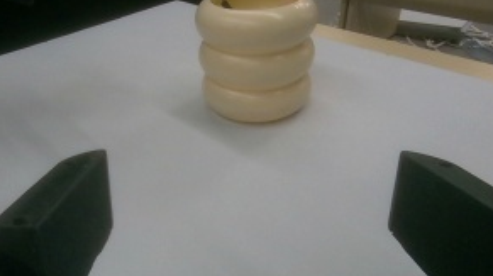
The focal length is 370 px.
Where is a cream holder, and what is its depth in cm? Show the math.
Location: (258, 46)
Edge pixels: (200, 53), (314, 53)
Apparent span = 314 − 200 = 114 px
True span ≈ 9.5 cm
Distance = focal length × true span ÷ apparent span = 370 × 9.5 ÷ 114 = 30.8 cm
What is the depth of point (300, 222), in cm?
23.8
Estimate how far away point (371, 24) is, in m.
1.712
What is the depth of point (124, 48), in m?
0.493
